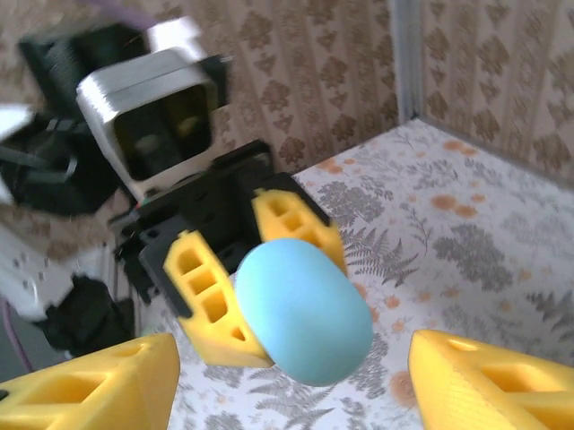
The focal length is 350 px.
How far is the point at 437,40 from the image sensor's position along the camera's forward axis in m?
0.73

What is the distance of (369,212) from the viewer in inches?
24.82

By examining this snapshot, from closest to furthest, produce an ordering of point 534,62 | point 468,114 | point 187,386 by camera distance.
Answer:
point 187,386 → point 534,62 → point 468,114

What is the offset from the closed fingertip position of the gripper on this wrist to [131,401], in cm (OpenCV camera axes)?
(-3.2, 0.1, -2.5)

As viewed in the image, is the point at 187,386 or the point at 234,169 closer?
the point at 234,169

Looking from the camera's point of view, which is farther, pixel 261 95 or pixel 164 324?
pixel 261 95

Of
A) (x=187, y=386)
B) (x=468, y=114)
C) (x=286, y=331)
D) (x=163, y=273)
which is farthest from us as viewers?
(x=468, y=114)

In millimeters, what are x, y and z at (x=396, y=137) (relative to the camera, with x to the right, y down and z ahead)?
(245, -177, 799)

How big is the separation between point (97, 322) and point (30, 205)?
0.28m

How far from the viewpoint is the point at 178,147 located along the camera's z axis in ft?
0.48

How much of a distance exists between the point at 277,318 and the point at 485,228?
0.51m

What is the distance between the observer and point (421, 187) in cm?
64.5

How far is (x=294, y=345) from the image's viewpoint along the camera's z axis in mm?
121

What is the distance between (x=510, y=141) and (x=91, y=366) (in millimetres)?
773

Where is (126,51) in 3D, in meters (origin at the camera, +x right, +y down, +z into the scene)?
(-0.091, -0.091, 0.194)

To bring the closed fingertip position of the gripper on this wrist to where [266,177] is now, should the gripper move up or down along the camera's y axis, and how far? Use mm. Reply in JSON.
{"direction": "up", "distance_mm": 55}

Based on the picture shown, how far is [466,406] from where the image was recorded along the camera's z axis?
65 millimetres

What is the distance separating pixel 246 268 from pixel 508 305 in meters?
0.43

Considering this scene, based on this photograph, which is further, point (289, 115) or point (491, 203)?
point (289, 115)

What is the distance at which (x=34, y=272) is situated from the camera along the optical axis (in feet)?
1.36

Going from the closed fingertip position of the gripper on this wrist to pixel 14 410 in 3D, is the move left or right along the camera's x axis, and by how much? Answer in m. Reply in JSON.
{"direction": "left", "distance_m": 0.047}

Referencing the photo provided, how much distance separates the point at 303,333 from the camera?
121 millimetres

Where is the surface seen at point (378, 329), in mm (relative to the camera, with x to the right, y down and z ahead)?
(116, 151, 460)

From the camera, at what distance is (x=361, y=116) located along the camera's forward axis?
868mm

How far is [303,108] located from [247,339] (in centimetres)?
72.9

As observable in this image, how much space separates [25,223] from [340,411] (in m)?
0.70

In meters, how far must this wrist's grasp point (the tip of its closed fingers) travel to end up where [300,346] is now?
0.03
